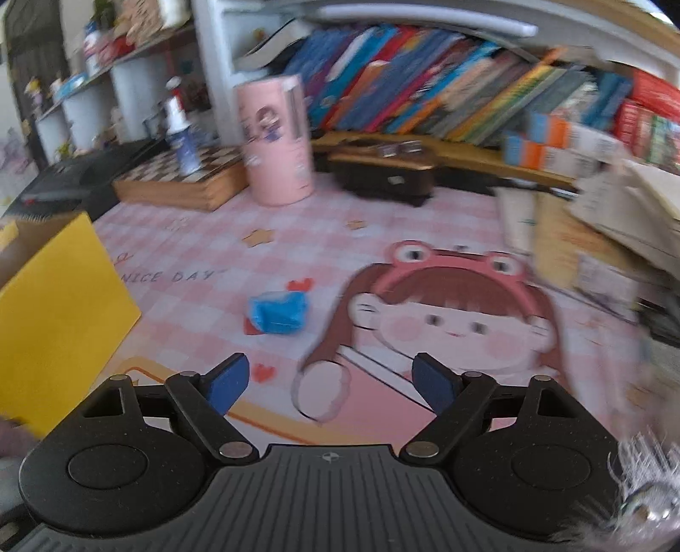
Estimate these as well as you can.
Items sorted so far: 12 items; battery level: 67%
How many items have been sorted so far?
12 items have been sorted so far.
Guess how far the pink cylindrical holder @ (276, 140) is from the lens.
roughly 330 millimeters
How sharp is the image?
It is somewhat soft and blurry, especially in the background.
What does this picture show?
A black gripper faces a cluttered desk with a pink checked cartoon mat, a small crumpled blue item, a yellow box, a pink container and a row of books at the back.
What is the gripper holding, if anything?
The gripper is not holding anything; its jaws are open and empty.
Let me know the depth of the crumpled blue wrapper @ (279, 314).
roughly 222 millimeters
